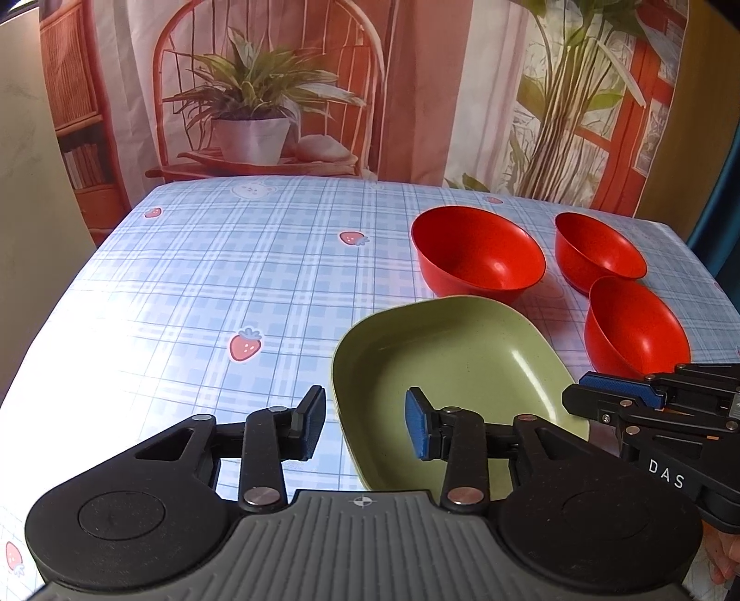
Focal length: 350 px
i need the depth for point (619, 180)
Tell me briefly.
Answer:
Depth: 46.5 centimetres.
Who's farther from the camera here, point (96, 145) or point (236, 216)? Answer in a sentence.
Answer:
Point (96, 145) sits farther back.
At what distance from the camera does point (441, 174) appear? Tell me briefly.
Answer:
Roughly 54.9 centimetres.
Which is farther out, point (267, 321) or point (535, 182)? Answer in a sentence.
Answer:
My answer is point (535, 182).
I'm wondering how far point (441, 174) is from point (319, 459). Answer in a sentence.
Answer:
It comes to 50.8 centimetres.
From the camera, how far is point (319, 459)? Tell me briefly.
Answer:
Depth: 19.4 centimetres.
